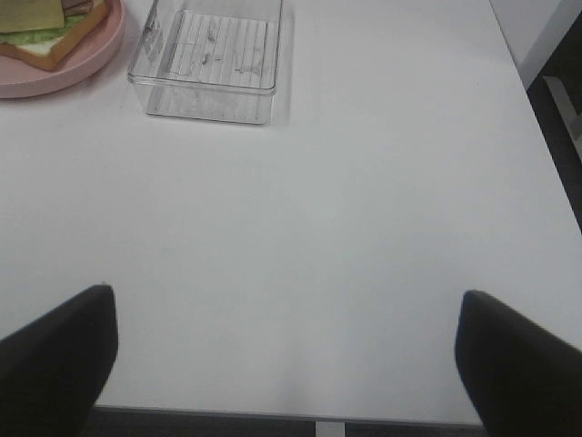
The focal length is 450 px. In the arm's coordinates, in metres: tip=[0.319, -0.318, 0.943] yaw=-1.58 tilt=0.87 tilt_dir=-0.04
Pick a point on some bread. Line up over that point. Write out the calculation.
Bread: at (43, 55)
Spot straight below the gripper: (268, 401)
Gap right in the picture ≈ -0.221 m
Gap up in the picture ≈ 0.303 m
Picture right, in the arm's axes = (cos(yaw), sin(yaw)) = (cos(-1.58), sin(-1.58)) = (-0.009, -1.000)
Picture up, in the arm's axes = (-sin(yaw), cos(yaw)) = (1.000, -0.009)
Move = gap right · picture right + gap up · picture up = -0.221 · (-0.009, -1.000) + 0.303 · (1.000, -0.009) = (0.305, 0.218) m
New position = tip + move = (0.319, -0.318) + (0.305, 0.218) = (0.624, -0.100) m
Distance to move = √(0.305² + 0.218²) = 0.375 m
Lined up before moving (within 0.02 m)? 0.375 ≥ 0.02, so no
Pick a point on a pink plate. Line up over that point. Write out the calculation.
Pink plate: at (21, 79)
Spot straight below the gripper: (268, 401)
Gap right in the picture ≈ -0.245 m
Gap up in the picture ≈ 0.288 m
Picture right, in the arm's axes = (cos(yaw), sin(yaw)) = (cos(-1.58), sin(-1.58)) = (-0.009, -1.000)
Picture up, in the arm's axes = (-sin(yaw), cos(yaw)) = (1.000, -0.009)
Move = gap right · picture right + gap up · picture up = -0.245 · (-0.009, -1.000) + 0.288 · (1.000, -0.009) = (0.290, 0.242) m
New position = tip + move = (0.319, -0.318) + (0.290, 0.242) = (0.609, -0.076) m
Distance to move = √(0.290² + 0.242²) = 0.378 m
Lined up before moving (within 0.02 m)? 0.378 ≥ 0.02, so no
